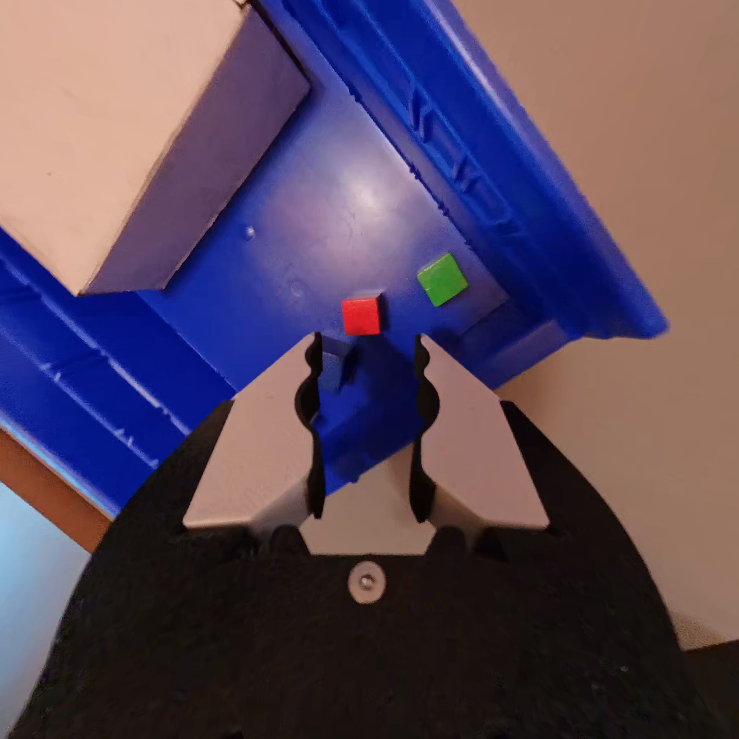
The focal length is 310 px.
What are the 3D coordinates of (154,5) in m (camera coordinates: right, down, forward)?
(-0.077, -0.131, 0.112)

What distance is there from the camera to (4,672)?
0.476 m

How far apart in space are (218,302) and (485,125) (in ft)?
0.612

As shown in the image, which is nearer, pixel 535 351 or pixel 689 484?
pixel 535 351

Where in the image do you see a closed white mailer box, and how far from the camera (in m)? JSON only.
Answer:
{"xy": [120, 120], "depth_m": 0.128}

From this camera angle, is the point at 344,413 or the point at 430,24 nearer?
the point at 430,24

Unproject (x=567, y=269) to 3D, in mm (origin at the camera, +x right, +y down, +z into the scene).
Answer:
(60, -30, 93)

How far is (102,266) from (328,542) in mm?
256

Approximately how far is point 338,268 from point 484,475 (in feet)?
0.494

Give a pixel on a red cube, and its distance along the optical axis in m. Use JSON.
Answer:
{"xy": [361, 316], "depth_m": 0.173}

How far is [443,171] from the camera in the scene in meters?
0.119

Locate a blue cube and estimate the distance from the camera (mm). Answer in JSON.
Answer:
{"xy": [331, 373], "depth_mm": 183}

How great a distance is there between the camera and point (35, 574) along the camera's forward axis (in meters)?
0.346

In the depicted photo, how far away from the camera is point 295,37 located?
0.152 metres

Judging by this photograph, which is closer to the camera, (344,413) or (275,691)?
(275,691)

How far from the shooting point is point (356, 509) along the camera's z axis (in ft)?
0.837

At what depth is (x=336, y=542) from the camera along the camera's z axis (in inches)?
10.74

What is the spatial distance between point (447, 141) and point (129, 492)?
203mm

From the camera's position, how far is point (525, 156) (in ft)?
0.235

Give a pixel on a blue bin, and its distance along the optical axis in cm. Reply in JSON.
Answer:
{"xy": [360, 224], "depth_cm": 17.6}

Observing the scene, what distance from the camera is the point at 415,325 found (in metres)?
0.190

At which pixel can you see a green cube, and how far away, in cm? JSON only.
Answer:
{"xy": [442, 279], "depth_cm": 15.9}
